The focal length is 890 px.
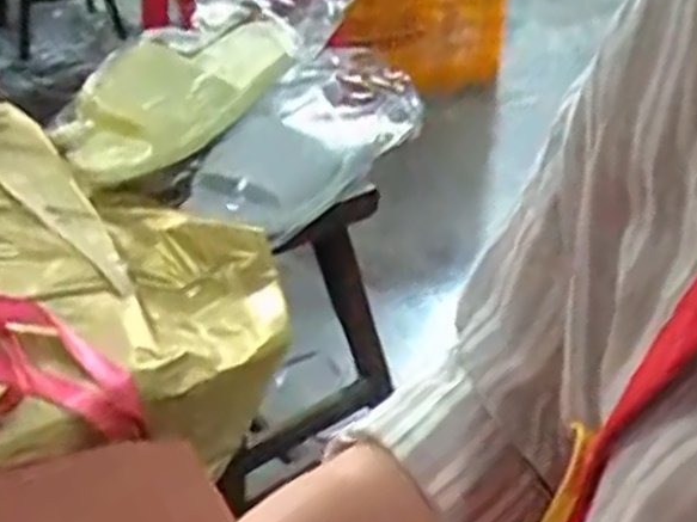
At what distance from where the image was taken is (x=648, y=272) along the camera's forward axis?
0.27 metres

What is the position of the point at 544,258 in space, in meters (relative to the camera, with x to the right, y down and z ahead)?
(0.071, -0.001, 0.326)

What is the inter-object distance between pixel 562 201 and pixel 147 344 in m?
0.36

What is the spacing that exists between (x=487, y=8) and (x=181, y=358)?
2230mm

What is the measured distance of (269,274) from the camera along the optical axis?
73.8 centimetres

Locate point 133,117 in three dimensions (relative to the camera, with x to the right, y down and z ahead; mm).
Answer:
(-214, -143, 886)

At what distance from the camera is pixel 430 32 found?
2.45 metres

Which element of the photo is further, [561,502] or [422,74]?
[422,74]

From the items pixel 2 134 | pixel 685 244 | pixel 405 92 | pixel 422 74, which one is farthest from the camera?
pixel 422 74

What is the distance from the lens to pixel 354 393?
3.408 feet

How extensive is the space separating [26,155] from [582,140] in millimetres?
643

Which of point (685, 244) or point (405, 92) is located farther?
point (405, 92)

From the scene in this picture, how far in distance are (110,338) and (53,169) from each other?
0.941ft

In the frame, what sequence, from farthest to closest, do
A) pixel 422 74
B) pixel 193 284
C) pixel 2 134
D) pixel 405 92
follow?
1. pixel 422 74
2. pixel 405 92
3. pixel 2 134
4. pixel 193 284

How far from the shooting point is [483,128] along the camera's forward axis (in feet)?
8.46

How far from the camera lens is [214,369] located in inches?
24.24

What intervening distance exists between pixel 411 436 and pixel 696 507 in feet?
0.53

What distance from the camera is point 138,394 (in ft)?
1.84

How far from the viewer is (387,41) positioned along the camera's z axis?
7.633 ft

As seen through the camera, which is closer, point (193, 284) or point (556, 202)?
point (556, 202)

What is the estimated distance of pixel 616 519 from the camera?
0.23 metres

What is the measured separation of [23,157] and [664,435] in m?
0.72

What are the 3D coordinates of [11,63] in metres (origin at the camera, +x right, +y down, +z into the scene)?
(-1.006, -0.589, 2.655)
